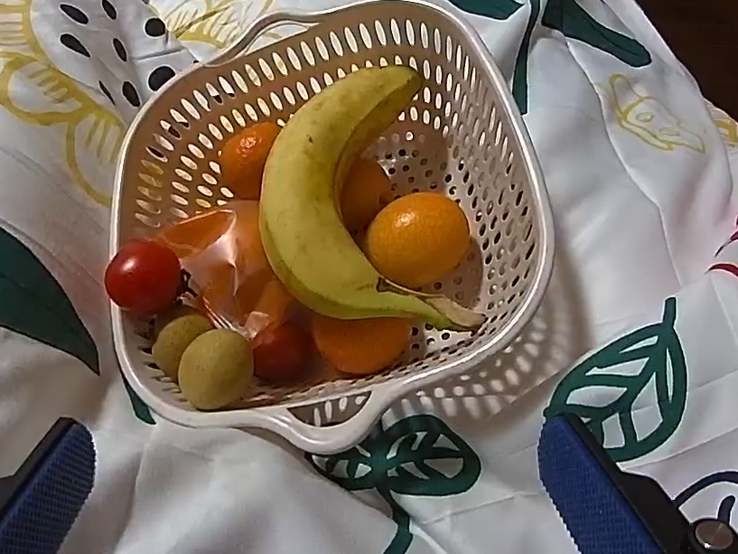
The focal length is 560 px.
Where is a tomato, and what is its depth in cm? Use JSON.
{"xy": [143, 276], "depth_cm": 19.8}
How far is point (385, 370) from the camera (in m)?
0.22
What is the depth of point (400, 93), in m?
0.23
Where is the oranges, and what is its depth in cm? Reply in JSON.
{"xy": [416, 237], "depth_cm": 22.0}
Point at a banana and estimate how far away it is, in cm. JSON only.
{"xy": [312, 208], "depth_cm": 20.2}
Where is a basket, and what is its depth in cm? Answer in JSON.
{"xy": [513, 131], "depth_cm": 17.7}
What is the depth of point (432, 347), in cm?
22.1
